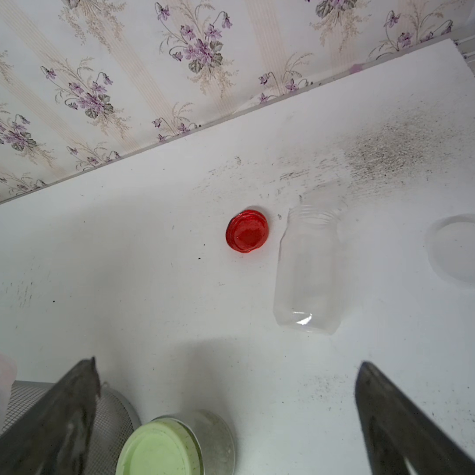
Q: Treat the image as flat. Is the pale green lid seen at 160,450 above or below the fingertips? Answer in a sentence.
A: The pale green lid seen at 160,450 appears below the fingertips in the image.
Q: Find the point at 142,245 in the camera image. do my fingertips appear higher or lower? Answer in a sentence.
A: In the camera image, the fingertips appear lower than the point at 142,245.
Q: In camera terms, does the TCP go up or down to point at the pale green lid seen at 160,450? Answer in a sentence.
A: To line up on the pale green lid seen at 160,450, the camera view shows the gripper should go down.
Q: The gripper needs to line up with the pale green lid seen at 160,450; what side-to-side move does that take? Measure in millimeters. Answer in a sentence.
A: For the fingers to line up with the pale green lid seen at 160,450, the hand should shift 59 mm to the left.
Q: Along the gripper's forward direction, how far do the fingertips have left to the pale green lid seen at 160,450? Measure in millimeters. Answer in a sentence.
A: Depth-wise, along the approach, the pale green lid seen at 160,450 lies in front of the fingers by 86 mm.
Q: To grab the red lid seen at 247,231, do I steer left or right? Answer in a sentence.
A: To reach the red lid seen at 247,231, the hand has to go right.
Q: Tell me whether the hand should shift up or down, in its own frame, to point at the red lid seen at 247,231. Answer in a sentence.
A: In the end effector's frame, the vertical direction toward the red lid seen at 247,231 is down.
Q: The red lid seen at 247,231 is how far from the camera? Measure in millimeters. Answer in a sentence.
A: Judging by eye, the red lid seen at 247,231 is 440 mm from the camera.
